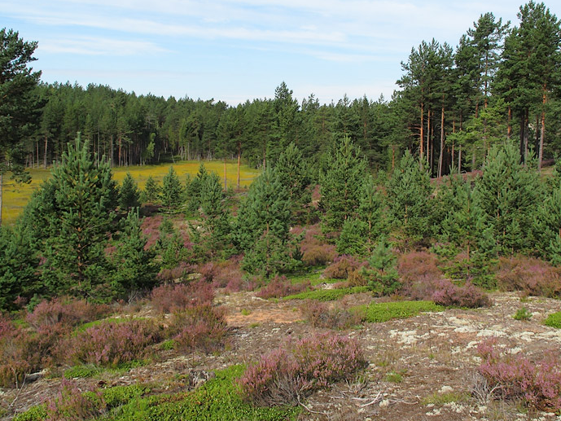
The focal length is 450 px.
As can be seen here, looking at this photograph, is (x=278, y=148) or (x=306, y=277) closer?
(x=306, y=277)

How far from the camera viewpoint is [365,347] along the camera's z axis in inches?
463

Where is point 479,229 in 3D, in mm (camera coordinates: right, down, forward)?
(8385, 774, 19256)

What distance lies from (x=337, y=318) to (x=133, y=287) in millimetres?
11318

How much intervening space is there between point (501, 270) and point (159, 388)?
1647 centimetres

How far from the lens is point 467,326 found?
12928 millimetres

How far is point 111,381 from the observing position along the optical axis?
10365 mm

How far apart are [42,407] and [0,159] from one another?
2576cm

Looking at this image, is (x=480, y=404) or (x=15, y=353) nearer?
(x=480, y=404)

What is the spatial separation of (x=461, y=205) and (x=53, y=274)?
19.2 meters

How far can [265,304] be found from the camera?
18.9 m

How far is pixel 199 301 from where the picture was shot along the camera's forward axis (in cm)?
1864

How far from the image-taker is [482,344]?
34.4 ft

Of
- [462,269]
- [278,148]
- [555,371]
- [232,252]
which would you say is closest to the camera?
[555,371]

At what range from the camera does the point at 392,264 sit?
740 inches

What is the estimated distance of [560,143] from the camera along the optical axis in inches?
2000

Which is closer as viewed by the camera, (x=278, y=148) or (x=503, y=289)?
(x=503, y=289)

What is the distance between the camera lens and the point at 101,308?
1917 cm

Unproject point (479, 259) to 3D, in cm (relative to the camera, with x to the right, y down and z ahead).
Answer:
(810, 198, 1866)

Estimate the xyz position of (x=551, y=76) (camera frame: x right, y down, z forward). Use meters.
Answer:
(24.60, -12.20, 40.85)

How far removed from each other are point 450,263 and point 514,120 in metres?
32.7

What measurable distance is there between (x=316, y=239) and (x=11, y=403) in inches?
1031

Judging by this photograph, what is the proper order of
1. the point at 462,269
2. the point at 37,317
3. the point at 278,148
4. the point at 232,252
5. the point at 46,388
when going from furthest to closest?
the point at 278,148 → the point at 232,252 → the point at 462,269 → the point at 37,317 → the point at 46,388
